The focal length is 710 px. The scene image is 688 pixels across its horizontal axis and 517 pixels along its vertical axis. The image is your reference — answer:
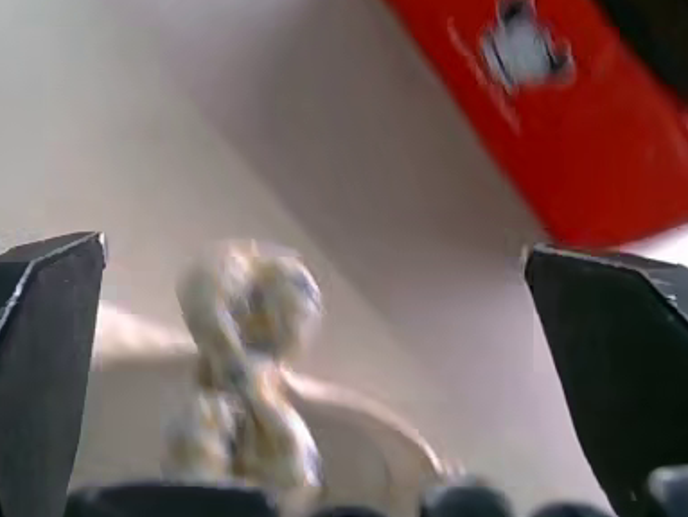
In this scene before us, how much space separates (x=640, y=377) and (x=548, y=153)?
0.720ft

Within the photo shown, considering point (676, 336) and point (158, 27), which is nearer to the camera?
point (676, 336)

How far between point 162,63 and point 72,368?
0.160m

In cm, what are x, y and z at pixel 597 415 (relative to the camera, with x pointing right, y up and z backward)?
(3.0, -1.9, -8.8)

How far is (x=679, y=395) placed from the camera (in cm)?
7.2

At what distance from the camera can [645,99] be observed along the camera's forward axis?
0.255 m

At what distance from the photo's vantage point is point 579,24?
257 mm

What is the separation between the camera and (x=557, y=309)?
0.323 ft

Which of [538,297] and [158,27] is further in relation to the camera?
[158,27]

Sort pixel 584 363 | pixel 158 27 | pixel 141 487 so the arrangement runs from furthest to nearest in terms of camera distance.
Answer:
pixel 158 27
pixel 584 363
pixel 141 487

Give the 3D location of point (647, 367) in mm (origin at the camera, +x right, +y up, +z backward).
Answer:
(31, -11, -77)

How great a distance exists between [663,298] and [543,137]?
0.220 m

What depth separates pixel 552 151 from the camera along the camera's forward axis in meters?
0.284

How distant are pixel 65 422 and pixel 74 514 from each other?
0.031 metres

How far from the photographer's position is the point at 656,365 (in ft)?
0.248

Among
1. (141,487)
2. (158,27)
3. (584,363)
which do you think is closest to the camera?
(141,487)

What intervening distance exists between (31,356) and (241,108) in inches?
6.96

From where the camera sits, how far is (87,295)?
0.094 m

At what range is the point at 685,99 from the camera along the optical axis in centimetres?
25.4

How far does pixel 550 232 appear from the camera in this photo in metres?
0.297

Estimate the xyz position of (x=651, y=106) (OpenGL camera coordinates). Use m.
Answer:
(0.106, 0.053, -0.255)

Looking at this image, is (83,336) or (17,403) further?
(83,336)
